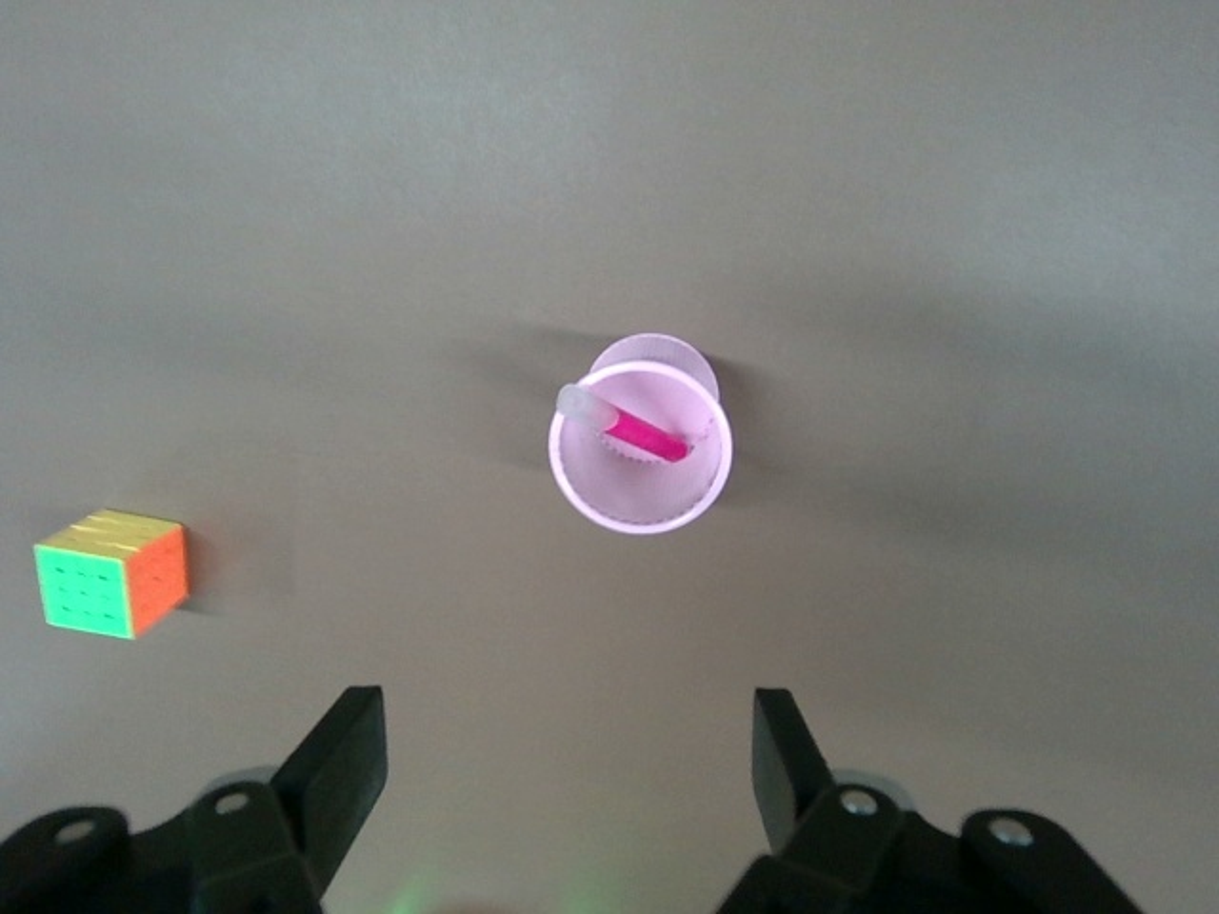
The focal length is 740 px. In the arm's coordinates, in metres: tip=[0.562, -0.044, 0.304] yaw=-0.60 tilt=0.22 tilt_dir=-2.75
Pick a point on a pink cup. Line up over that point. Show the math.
Pink cup: at (591, 480)
Spot straight below the gripper: (652, 449)
Error right in the picture ≈ -0.033 m
Error up in the picture ≈ -0.013 m
Picture right, in the arm's axes = (cos(yaw), sin(yaw)) = (cos(-0.60), sin(-0.60)) = (0.825, -0.565)
Picture up, in the arm's axes = (-sin(yaw), cos(yaw)) = (0.565, 0.825)
Move = error right × picture right + error up × picture up = -0.033 × (0.825, -0.565) + (-0.013) × (0.565, 0.825) = (-0.035, 0.008) m
New position = tip + move = (0.562, -0.044) + (-0.035, 0.008) = (0.527, -0.036) m
Distance to move = √((-0.035)² + 0.008²) = 0.036 m
Lined up before the move (within 0.02 m)? 0.036 ≥ 0.02, so no
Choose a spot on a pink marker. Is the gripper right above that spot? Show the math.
Pink marker: at (581, 404)
Spot straight below the gripper: (652, 449)
Error right in the picture ≈ -0.029 m
Error up in the picture ≈ 0.038 m
Picture right, in the arm's axes = (cos(yaw), sin(yaw)) = (cos(-0.60), sin(-0.60)) = (0.825, -0.565)
Picture up, in the arm's axes = (-sin(yaw), cos(yaw)) = (0.565, 0.825)
Move = error right × picture right + error up × picture up = -0.029 × (0.825, -0.565) + 0.038 × (0.565, 0.825) = (-0.002, 0.048) m
New position = tip + move = (0.562, -0.044) + (-0.002, 0.048) = (0.560, 0.004) m
Distance to move = √((-0.002)² + 0.048²) = 0.048 m
Lined up (within 0.02 m)? 0.048 ≥ 0.02, so no
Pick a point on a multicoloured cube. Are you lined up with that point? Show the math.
Multicoloured cube: at (111, 572)
Spot straight below the gripper: (652, 449)
Error right in the picture ≈ -0.344 m
Error up in the picture ≈ -0.080 m
Picture right, in the arm's axes = (cos(yaw), sin(yaw)) = (cos(-0.60), sin(-0.60)) = (0.825, -0.565)
Picture up, in the arm's axes = (-sin(yaw), cos(yaw)) = (0.565, 0.825)
Move = error right × picture right + error up × picture up = -0.344 × (0.825, -0.565) + (-0.080) × (0.565, 0.825) = (-0.329, 0.128) m
New position = tip + move = (0.562, -0.044) + (-0.329, 0.128) = (0.233, 0.084) m
Distance to move = √((-0.329)² + 0.128²) = 0.353 m
Lined up (within 0.02 m)? 0.353 ≥ 0.02, so no
